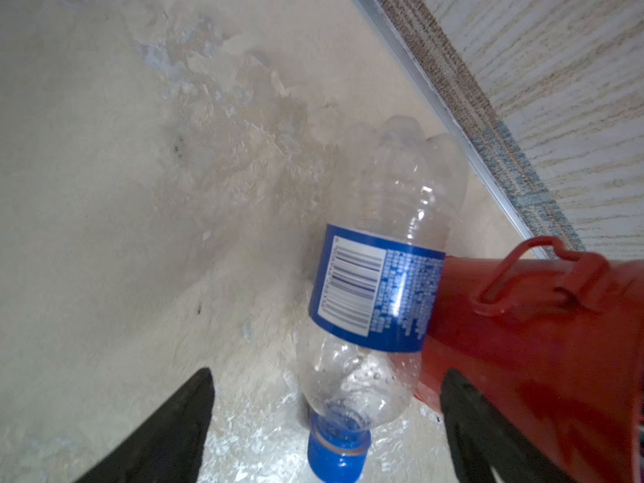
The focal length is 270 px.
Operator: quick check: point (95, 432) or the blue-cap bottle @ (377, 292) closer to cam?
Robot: blue-cap bottle @ (377, 292)
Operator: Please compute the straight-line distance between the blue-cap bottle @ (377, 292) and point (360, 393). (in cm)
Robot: 4.3
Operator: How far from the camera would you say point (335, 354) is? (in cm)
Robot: 11.4
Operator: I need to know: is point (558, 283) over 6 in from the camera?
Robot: nope
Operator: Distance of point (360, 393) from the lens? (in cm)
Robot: 11.4
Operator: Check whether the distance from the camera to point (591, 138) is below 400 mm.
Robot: yep
